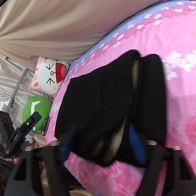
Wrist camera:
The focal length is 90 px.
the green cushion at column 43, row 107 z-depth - 74.7 cm
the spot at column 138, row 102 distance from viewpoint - 12.3 cm
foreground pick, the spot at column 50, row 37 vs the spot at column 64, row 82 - the spot at column 50, row 37
